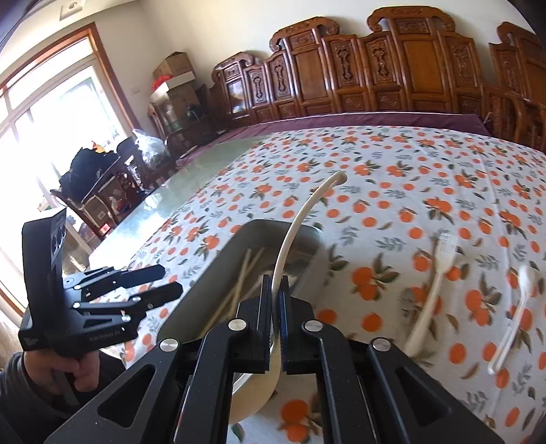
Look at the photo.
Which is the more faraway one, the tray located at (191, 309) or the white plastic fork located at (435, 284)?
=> the tray
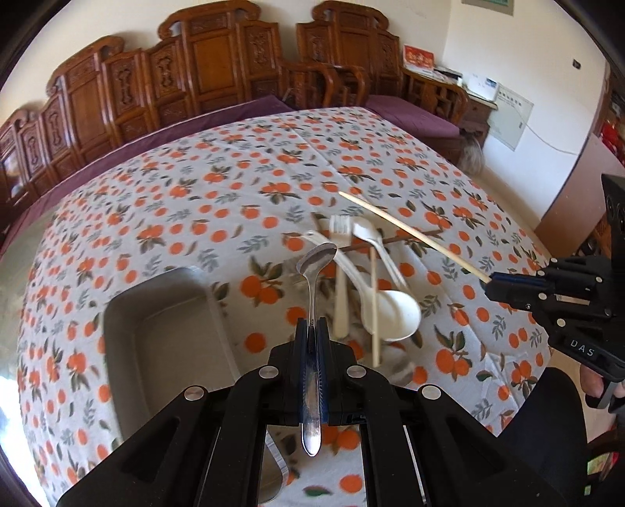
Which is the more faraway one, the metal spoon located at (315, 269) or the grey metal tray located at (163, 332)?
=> the grey metal tray
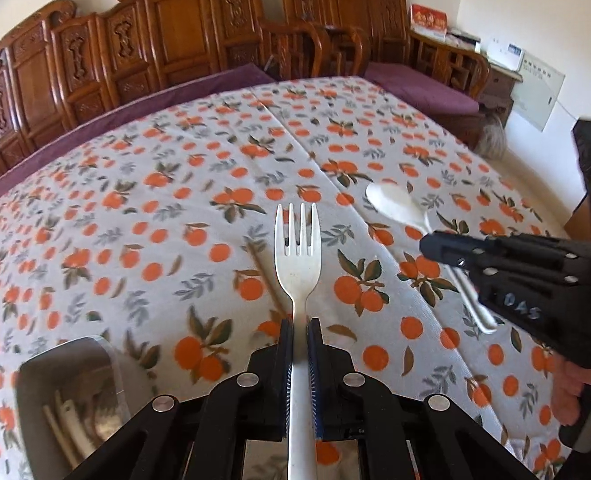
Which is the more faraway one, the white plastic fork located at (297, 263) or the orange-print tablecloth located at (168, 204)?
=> the orange-print tablecloth
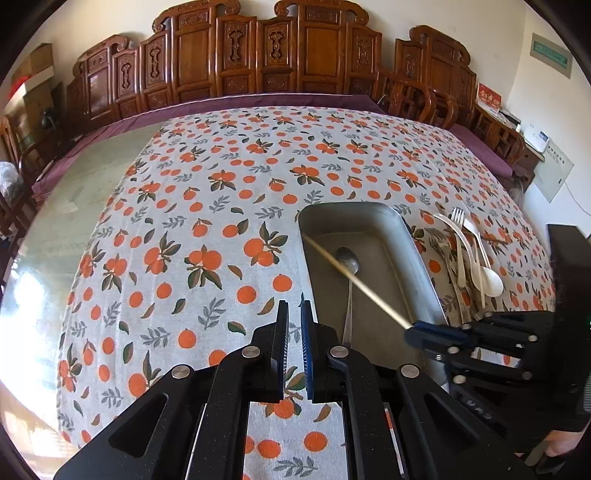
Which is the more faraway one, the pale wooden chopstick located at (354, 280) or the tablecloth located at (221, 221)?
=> the tablecloth
